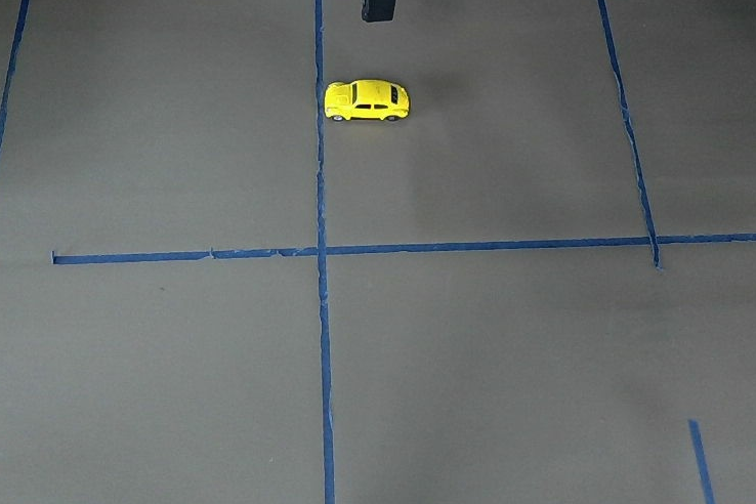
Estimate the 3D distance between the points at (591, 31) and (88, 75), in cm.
67.8
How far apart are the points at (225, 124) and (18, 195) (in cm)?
25.8
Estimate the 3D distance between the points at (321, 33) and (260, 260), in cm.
32.6
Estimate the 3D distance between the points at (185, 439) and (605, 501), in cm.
44.4
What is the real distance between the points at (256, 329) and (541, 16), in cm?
56.8
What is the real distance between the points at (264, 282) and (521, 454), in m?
0.337
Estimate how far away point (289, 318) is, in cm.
80.4
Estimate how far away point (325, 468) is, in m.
0.737
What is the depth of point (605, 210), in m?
0.875
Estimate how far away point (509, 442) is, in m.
0.757
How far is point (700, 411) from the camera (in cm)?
77.9
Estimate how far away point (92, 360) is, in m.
0.775
